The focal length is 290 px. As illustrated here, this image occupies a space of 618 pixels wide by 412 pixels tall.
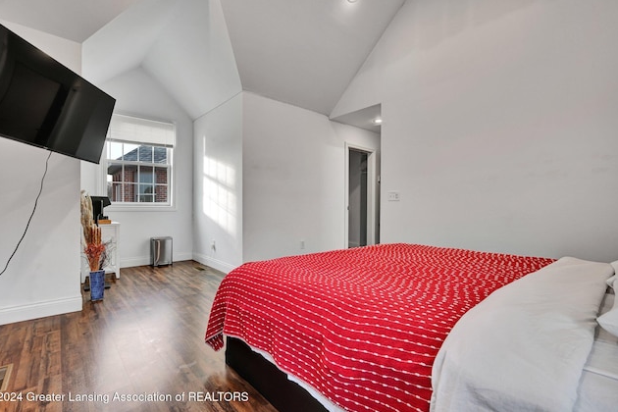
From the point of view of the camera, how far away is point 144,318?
2.54 meters

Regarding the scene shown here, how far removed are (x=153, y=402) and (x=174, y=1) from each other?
3911mm

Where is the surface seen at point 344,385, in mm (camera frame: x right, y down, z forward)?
(111, 556, 910)

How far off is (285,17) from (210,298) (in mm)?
3175

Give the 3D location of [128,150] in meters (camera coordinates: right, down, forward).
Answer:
(-2.88, -0.89, 4.71)

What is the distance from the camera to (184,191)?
5137 mm

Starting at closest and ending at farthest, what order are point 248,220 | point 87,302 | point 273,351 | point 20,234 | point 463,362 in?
point 463,362 → point 273,351 → point 20,234 → point 87,302 → point 248,220

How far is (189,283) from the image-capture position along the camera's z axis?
3.66m

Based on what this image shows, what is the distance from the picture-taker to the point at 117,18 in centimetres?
285

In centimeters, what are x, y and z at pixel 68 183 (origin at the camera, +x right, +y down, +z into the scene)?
(-216, -20, 264)

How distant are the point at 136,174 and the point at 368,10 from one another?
164 inches

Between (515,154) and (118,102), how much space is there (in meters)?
5.24

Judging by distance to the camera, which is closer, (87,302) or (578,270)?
(578,270)

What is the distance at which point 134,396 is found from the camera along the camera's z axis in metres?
1.51

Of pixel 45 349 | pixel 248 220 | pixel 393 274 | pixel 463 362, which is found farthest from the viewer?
pixel 248 220

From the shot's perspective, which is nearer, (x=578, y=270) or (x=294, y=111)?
(x=578, y=270)

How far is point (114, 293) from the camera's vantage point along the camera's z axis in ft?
10.5

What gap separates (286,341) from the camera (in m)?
1.19

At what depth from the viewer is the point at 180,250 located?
16.5 ft

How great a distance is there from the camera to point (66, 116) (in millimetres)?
2238

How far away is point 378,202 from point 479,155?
2.46 m

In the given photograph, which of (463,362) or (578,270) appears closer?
(463,362)

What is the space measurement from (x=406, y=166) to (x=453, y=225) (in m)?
0.89
